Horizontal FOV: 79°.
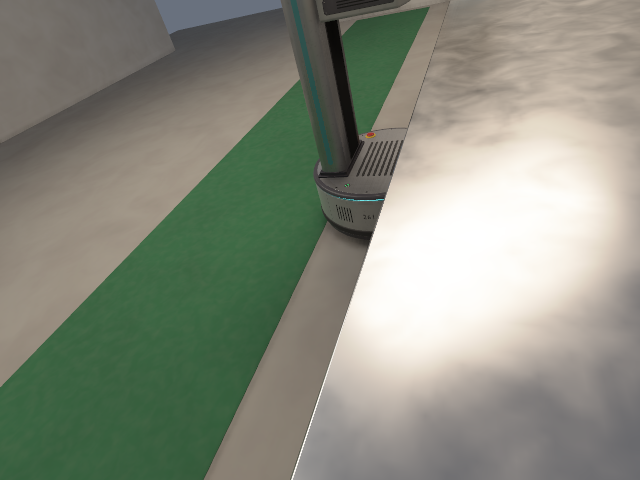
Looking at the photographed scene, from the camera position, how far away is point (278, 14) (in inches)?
286.54

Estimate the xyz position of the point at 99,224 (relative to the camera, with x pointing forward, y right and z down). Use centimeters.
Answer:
(222.1, -127.0, -8.9)

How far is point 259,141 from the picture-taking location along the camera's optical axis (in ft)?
8.656

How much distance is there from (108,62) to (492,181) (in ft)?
21.361

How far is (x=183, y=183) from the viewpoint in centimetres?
239.8

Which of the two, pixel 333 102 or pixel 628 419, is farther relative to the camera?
pixel 333 102

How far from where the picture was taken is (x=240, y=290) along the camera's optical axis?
1.507 meters

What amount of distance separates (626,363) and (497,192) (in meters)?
0.152

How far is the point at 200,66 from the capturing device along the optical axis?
16.756ft

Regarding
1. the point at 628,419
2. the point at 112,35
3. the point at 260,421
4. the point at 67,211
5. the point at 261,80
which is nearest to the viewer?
the point at 628,419

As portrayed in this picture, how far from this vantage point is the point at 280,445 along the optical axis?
1011 mm

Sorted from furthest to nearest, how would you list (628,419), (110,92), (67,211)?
(110,92), (67,211), (628,419)

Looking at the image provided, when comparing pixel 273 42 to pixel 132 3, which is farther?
pixel 132 3

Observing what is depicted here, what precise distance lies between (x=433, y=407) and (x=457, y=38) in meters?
0.640

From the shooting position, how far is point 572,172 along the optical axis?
0.297 m

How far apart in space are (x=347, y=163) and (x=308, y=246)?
379 millimetres

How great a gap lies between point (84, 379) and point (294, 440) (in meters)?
0.812

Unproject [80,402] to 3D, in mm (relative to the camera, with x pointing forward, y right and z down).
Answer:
(1259, -782, 530)

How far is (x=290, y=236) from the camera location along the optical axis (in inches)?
67.30

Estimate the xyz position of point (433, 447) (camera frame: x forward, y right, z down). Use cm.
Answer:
(16.9, 5.0, 9.1)

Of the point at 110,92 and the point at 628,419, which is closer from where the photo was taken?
the point at 628,419

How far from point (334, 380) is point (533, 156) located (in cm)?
25.6

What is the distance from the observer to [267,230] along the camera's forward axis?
1.786 meters
